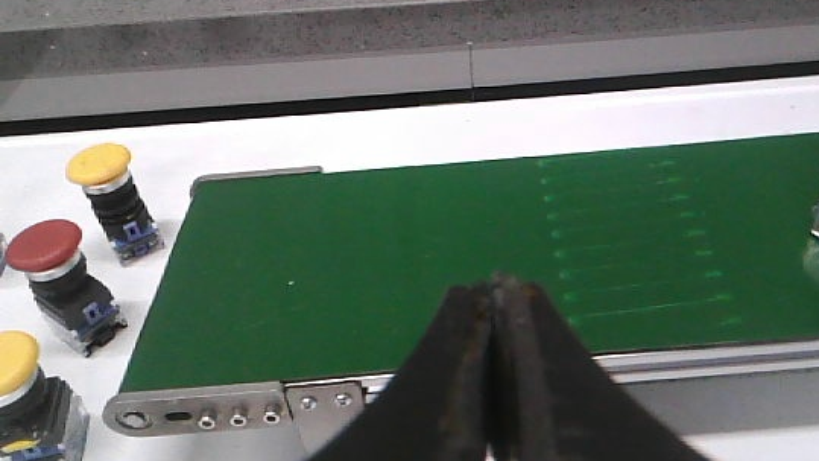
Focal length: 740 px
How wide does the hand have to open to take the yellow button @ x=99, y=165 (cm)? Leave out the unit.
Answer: 4
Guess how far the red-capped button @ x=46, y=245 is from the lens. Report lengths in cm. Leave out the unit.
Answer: 40
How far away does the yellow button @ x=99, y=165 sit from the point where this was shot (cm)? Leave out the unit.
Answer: 46
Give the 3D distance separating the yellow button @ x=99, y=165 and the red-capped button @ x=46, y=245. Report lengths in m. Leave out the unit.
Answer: 0.07
